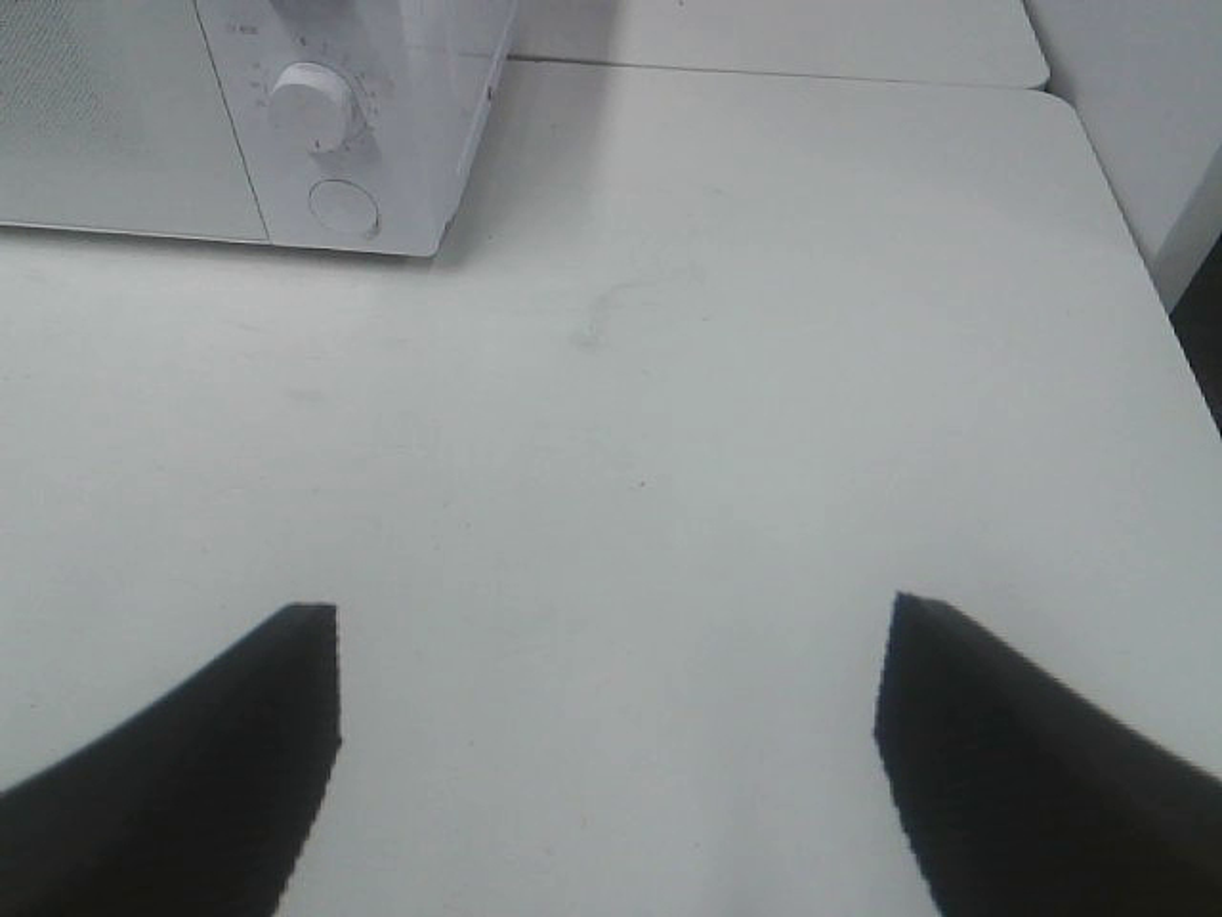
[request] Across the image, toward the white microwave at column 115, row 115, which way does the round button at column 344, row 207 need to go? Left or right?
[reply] Left
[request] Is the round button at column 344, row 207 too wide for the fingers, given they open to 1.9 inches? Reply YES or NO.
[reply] NO
